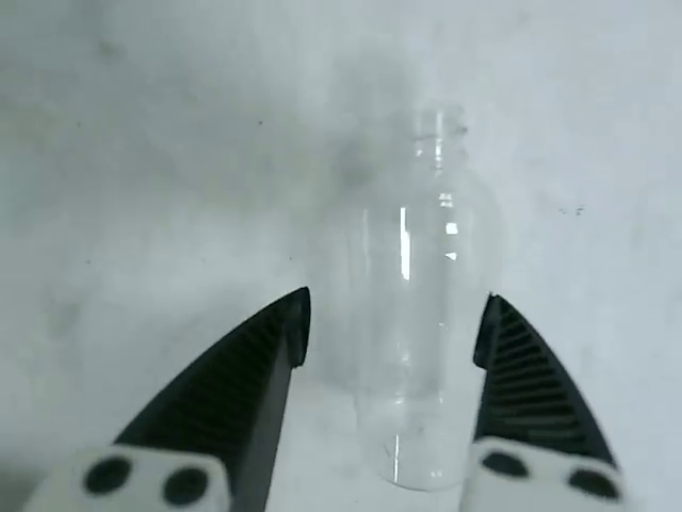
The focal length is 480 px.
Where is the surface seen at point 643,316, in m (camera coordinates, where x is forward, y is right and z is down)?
(0.170, 0.103, 0.021)

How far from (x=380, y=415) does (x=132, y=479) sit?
12.1 centimetres

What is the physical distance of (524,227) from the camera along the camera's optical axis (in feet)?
0.515

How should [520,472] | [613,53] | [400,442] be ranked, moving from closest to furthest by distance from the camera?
[520,472] < [613,53] < [400,442]

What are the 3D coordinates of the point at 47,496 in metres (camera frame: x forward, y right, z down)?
(0.067, -0.042, 0.034)

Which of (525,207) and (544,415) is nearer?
(544,415)

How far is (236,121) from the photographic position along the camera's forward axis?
0.142 m

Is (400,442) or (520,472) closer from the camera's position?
(520,472)

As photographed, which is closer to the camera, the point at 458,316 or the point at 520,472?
the point at 520,472

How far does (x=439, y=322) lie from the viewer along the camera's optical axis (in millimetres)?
168

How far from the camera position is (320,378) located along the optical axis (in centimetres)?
17.4

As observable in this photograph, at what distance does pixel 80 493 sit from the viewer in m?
0.068

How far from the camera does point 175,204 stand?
5.93 inches

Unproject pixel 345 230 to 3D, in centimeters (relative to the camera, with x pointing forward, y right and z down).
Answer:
(15.5, -0.2, -0.8)

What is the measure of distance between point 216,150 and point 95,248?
0.169 ft

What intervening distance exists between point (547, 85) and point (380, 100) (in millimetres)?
49

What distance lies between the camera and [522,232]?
157 mm

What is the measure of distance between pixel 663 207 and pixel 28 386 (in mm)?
226

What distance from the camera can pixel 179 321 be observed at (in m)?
0.165

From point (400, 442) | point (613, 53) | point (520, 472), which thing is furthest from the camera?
point (400, 442)

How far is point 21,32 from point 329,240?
0.344 feet

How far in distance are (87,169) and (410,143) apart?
9.8 centimetres

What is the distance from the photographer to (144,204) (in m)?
0.150
